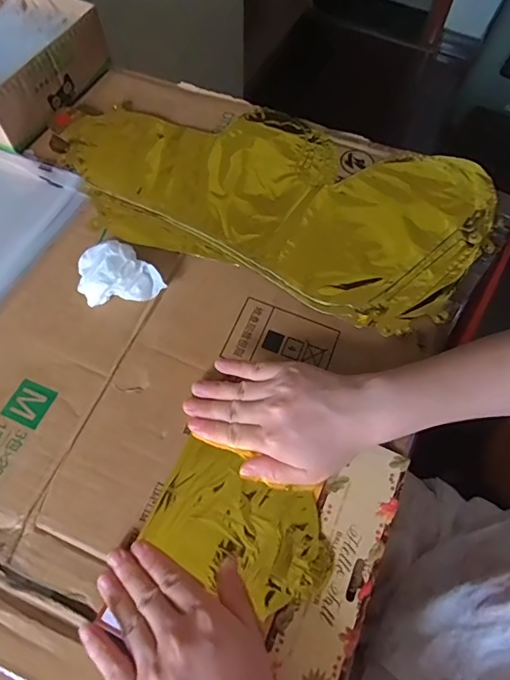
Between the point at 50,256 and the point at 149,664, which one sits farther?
the point at 50,256

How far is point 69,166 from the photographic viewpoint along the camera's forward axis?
0.49m

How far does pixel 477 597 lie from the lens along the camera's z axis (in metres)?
0.36

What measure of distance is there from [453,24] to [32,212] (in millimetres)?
2351

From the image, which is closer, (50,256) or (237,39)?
(50,256)

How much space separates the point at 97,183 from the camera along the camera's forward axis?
49.4cm

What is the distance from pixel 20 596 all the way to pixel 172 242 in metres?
0.31

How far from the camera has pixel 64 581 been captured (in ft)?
1.13

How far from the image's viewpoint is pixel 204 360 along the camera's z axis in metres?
0.41

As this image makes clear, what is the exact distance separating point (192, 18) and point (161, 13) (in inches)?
3.05

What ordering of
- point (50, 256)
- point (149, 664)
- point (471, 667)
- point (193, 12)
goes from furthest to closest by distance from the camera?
1. point (193, 12)
2. point (50, 256)
3. point (471, 667)
4. point (149, 664)

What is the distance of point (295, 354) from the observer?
42.0 cm

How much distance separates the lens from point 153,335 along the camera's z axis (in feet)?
1.38

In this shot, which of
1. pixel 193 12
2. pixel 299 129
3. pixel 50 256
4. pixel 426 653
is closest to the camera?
pixel 426 653

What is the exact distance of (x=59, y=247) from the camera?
0.46 metres

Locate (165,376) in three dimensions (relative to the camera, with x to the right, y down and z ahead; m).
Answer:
(-0.076, 0.031, 0.407)

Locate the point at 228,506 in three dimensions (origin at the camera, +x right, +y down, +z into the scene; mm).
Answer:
(-19, 124, 363)

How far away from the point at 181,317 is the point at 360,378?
0.552 ft

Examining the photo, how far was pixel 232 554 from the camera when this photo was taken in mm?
346

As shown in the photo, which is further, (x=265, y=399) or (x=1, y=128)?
(x=1, y=128)

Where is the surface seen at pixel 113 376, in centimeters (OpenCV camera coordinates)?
(-11.9, 3.0, 40.5)

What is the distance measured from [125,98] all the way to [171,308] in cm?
30.1

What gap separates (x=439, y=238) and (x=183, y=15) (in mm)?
1076
